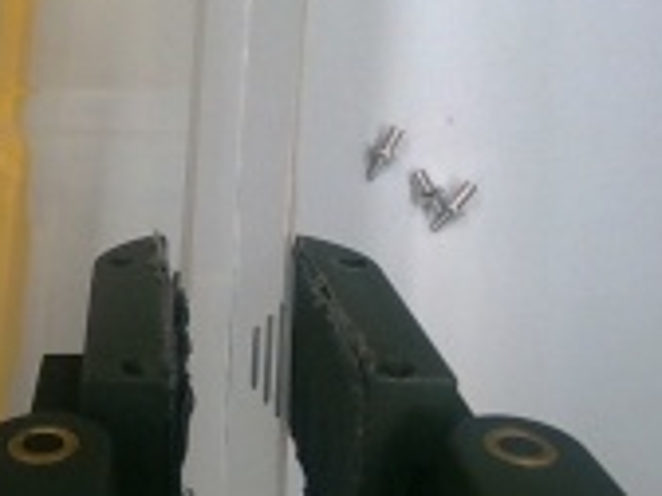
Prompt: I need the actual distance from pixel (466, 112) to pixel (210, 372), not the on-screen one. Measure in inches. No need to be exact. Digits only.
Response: 9

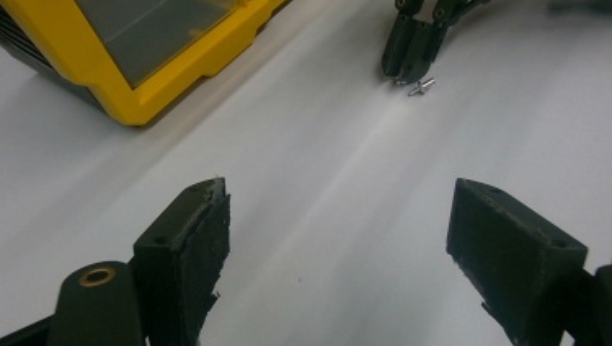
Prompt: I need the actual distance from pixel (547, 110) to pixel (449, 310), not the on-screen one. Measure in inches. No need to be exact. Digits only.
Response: 6

